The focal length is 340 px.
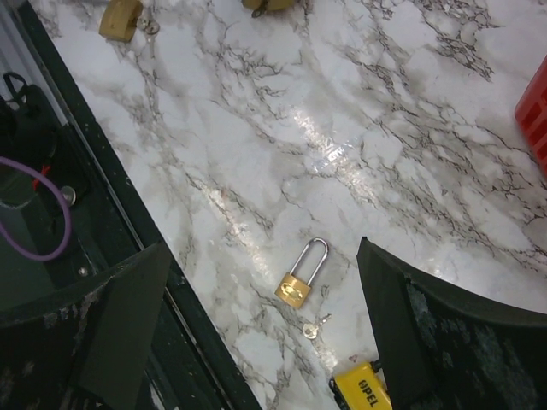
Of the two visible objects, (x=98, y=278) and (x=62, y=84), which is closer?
(x=98, y=278)

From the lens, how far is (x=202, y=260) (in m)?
0.379

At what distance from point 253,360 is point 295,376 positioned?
1.82 inches

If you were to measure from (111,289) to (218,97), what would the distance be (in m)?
0.341

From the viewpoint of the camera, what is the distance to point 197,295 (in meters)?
0.375

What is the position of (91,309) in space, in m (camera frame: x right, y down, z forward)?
(-0.048, 0.027, 0.088)

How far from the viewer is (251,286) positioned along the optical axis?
0.360 m

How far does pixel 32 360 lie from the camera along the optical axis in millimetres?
67

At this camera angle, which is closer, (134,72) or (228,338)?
(228,338)

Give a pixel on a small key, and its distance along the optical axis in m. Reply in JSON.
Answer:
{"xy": [314, 328], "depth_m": 0.336}

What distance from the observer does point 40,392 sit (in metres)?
0.070

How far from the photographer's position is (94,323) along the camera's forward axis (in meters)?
0.089

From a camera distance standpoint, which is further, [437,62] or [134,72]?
[134,72]

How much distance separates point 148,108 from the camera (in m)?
0.427

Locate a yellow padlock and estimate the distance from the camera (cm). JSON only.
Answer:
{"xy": [363, 389], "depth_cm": 29.2}

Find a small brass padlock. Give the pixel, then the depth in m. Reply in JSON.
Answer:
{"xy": [302, 282], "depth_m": 0.339}

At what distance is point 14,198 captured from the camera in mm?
465

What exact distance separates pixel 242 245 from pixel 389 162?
177mm

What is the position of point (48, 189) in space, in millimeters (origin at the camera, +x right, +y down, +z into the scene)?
(-305, -24, 446)

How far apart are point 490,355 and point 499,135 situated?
32.4 cm
